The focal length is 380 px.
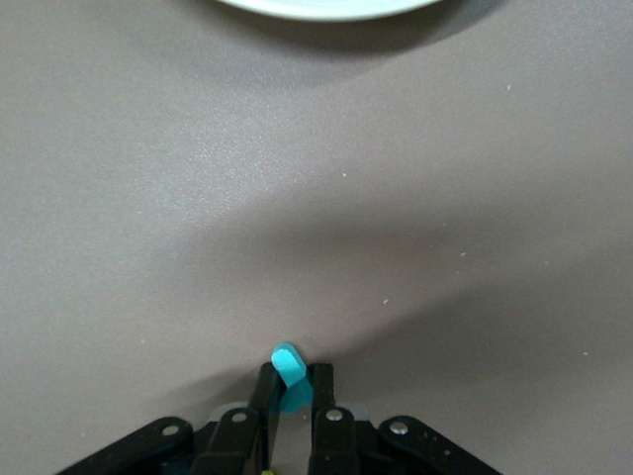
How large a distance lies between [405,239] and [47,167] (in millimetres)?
141

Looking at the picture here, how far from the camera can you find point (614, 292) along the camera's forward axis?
0.520ft

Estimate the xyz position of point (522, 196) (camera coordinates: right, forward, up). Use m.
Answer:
(0.081, 0.153, 0.018)

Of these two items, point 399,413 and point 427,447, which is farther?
point 399,413

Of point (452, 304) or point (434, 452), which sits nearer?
point (434, 452)

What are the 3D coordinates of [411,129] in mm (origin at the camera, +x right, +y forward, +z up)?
(36, 148, 44)

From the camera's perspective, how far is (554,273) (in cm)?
15.7

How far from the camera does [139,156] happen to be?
147 millimetres

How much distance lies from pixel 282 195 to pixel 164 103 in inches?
2.22

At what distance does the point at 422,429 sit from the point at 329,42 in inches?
5.36

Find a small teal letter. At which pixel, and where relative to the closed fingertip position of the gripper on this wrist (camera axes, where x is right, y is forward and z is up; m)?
(288, 359), offset (-0.002, -0.013, 0.016)

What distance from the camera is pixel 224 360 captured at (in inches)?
6.16

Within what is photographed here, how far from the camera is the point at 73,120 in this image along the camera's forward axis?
5.68 inches

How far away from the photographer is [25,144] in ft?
0.475

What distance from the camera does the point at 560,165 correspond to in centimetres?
15.2

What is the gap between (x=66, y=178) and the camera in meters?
0.147

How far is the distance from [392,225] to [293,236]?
3.9 cm
